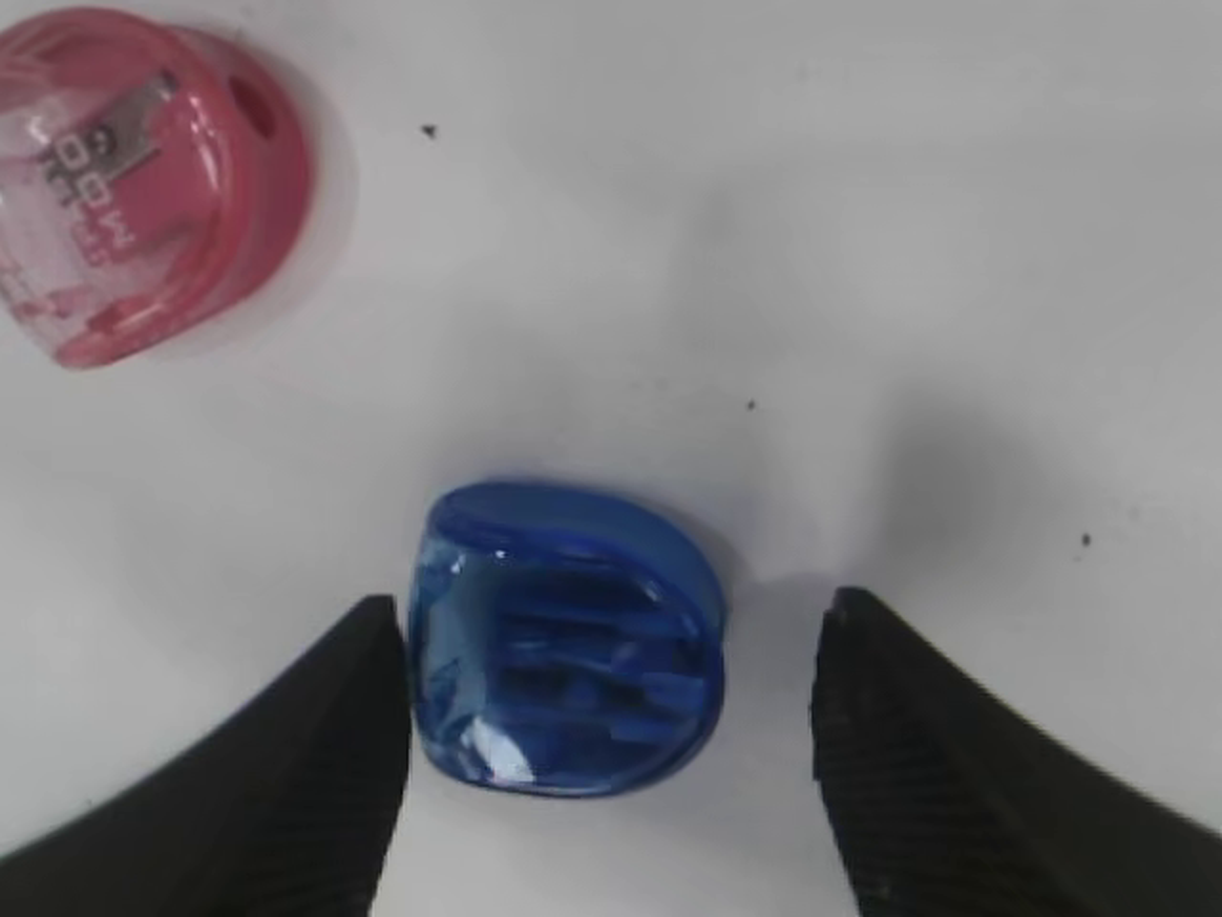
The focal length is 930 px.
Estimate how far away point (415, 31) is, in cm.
11.3
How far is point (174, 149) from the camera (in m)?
0.105
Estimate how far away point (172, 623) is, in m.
0.138
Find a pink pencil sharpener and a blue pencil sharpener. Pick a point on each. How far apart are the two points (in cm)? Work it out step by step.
Pink pencil sharpener: at (144, 182), depth ≈ 10.6 cm
Blue pencil sharpener: at (568, 640), depth ≈ 11.4 cm
Difference in the image plane ≈ 7.2 cm
Depth difference = 11.4 - 10.6 = 0.8 cm
Straight-line distance = sqrt(difference in the image plane^2 + depth difference^2) = sqrt(7.2^2 + 0.8^2) = 7.2 cm
